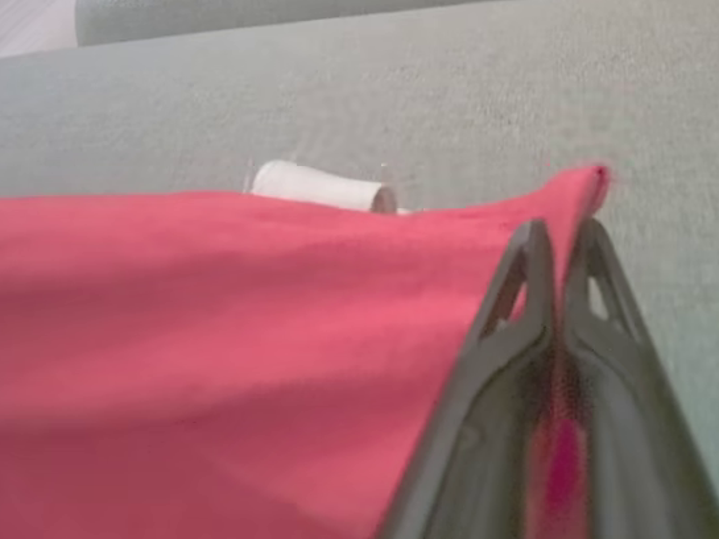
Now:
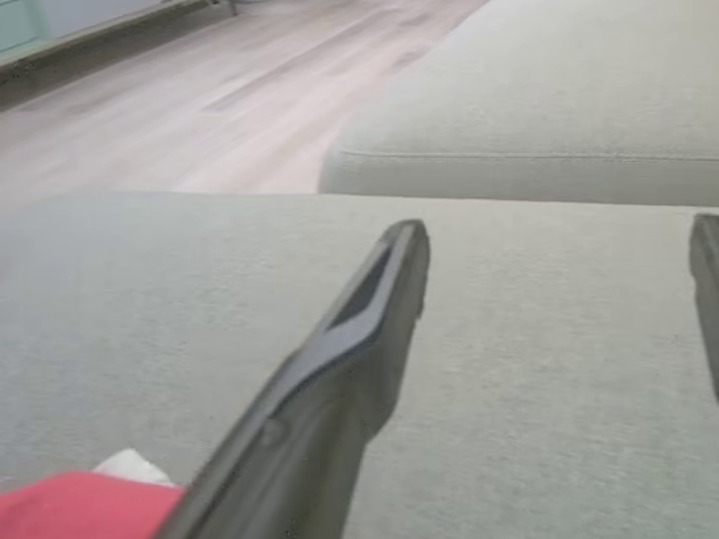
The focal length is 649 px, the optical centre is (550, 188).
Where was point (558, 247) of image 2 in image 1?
[291, 73]
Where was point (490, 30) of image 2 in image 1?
out of view
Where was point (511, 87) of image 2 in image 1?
out of view
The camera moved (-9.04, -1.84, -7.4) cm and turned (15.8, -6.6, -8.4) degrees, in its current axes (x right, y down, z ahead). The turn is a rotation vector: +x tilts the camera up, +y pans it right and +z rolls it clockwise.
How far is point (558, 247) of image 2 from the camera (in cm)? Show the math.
Same point in image 1: (291, 73)
Lens distortion: small
Corrected for the turn = (291, 73) rotated by (-15.8, 6.6, 8.4) degrees = (383, 224)
Parallax in x = 383 - 558 = -175 px
Pixels from centre = 383 - 550 = -167 px
Depth = (focal length * move right - pixels from centre * move ahead) / parallax = (649 * (-9.04) - (-167) * (-7.4)) / (-175) = (-5866.96 - 1235.8) / (-175) = -7102.76 / (-175) = 40.6 cm
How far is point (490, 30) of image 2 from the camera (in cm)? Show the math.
Same point in image 1: out of view, so can't triangulate
Depth ~ 95.1 cm
